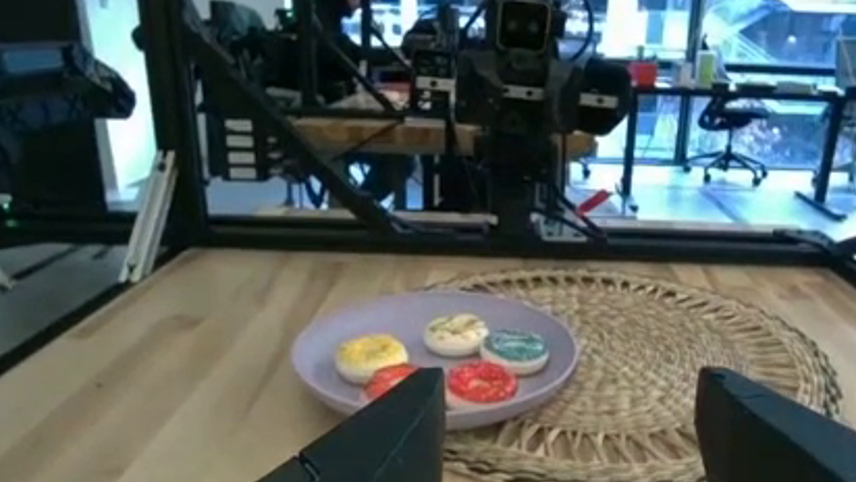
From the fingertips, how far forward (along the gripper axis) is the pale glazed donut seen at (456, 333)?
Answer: 36.5 cm
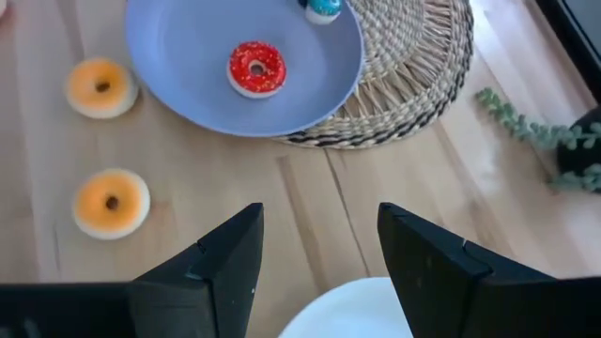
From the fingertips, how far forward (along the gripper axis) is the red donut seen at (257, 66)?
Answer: 17.3 cm
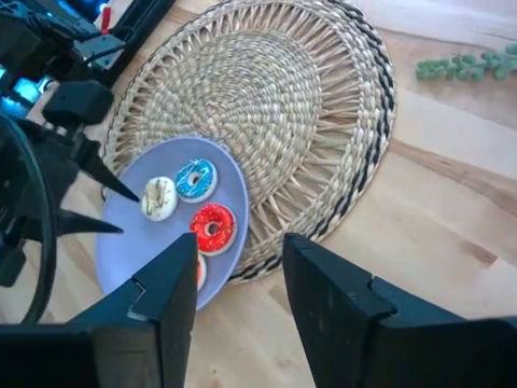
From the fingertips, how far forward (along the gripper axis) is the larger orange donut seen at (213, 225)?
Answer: 21.5 cm
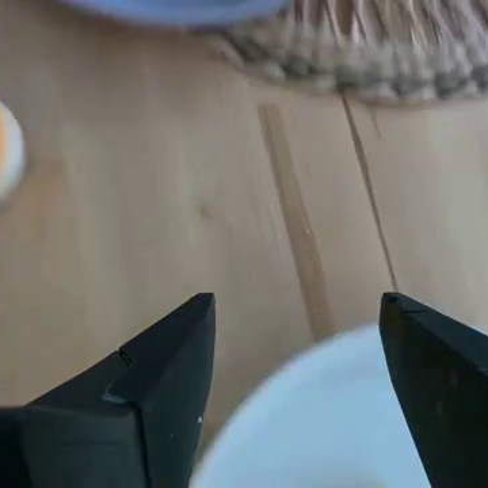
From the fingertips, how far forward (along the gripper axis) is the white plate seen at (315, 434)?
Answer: 4.7 cm
